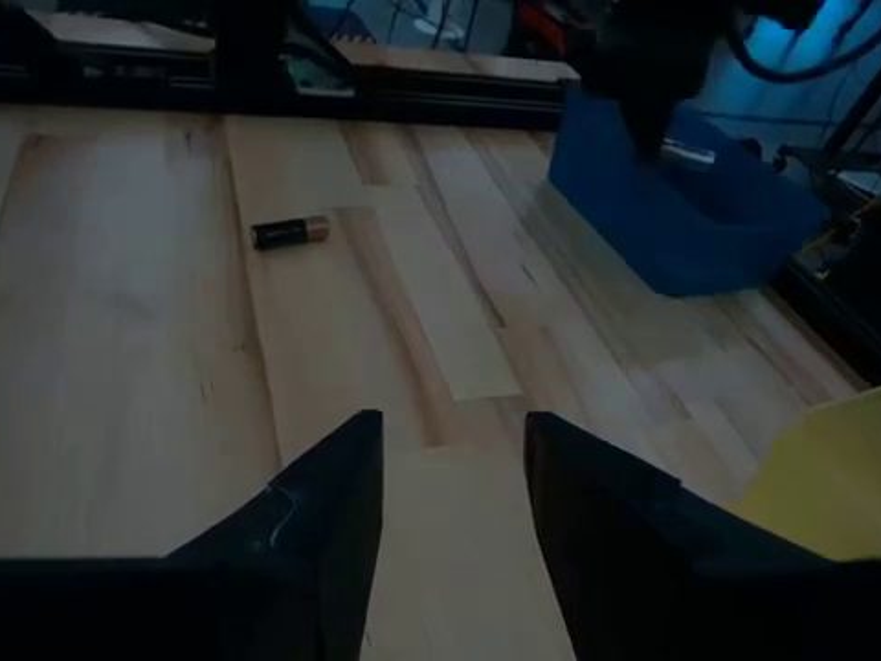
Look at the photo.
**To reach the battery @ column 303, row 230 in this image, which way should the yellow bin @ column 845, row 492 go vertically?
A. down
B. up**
B

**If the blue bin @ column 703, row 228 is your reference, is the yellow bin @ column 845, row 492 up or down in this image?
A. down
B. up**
A

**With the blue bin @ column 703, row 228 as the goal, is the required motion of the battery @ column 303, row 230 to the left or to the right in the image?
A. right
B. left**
A

